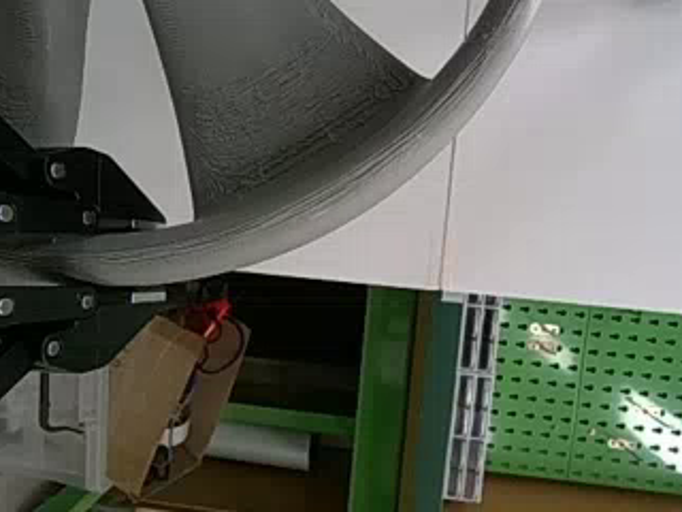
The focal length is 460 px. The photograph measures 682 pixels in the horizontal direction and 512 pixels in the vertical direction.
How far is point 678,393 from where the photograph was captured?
3.947 feet

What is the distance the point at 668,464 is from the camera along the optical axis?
1212mm

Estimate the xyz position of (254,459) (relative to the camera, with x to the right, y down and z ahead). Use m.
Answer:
(-0.227, 0.535, 1.204)

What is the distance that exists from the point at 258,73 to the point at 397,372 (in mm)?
445

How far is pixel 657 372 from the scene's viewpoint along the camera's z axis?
3.963ft

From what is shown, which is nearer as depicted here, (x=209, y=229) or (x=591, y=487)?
(x=209, y=229)

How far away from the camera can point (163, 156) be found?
0.425m

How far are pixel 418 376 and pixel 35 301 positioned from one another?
1.234ft

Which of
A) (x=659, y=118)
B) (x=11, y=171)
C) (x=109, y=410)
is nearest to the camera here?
(x=11, y=171)

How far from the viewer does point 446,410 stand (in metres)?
0.417

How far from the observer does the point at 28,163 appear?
11.0cm

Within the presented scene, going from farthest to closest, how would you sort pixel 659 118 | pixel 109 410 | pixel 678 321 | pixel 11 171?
pixel 678 321 → pixel 109 410 → pixel 659 118 → pixel 11 171

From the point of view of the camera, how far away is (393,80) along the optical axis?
5.42 inches

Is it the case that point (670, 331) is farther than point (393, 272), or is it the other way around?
point (670, 331)

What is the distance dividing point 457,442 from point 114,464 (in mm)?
756

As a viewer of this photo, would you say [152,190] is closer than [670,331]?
Yes

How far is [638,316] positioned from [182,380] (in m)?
1.152

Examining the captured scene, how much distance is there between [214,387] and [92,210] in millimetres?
872

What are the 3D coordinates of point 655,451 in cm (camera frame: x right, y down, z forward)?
(85.3, 53.0, 121.5)

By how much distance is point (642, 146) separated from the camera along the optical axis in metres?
0.383

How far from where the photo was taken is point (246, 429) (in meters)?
1.203

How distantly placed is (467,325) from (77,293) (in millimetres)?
1068

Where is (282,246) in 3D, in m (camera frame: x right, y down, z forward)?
(-0.015, -0.002, 0.120)
